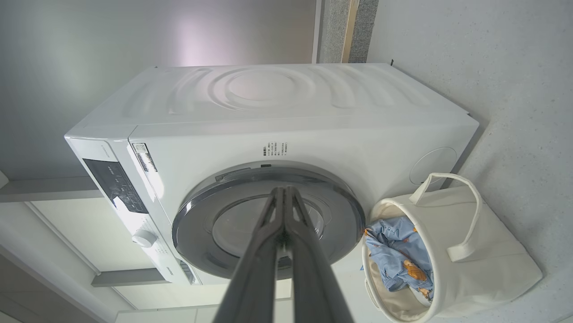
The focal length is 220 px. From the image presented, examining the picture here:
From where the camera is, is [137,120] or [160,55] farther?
[160,55]

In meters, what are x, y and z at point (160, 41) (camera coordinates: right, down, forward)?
(-0.639, -0.616, 1.124)

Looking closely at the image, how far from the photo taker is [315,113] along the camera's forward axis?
47.9 cm

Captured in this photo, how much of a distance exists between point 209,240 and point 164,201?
171 millimetres

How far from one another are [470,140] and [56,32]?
174.6 cm

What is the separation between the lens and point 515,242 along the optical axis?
0.395 metres

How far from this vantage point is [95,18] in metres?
1.019

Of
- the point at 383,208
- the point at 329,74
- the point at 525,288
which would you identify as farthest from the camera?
the point at 329,74

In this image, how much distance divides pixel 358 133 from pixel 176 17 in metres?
1.144

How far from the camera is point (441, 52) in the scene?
1.923 feet

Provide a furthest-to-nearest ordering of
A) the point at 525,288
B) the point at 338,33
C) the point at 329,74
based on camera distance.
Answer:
the point at 338,33
the point at 329,74
the point at 525,288

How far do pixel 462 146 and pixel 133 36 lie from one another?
1437 millimetres

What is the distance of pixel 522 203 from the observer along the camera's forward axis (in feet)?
1.335

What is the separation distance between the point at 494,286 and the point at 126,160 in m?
0.715

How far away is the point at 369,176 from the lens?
0.519m

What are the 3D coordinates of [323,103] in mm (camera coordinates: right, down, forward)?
(92, -134, 519)

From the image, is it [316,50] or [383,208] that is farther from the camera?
[316,50]

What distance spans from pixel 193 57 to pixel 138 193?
0.957 metres

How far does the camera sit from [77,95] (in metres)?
1.196

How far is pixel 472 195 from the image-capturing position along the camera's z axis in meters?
0.467

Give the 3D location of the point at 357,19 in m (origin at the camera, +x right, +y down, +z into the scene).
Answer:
(0.300, -0.579, 0.896)

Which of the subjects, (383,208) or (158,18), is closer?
(383,208)

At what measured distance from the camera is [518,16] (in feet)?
1.260
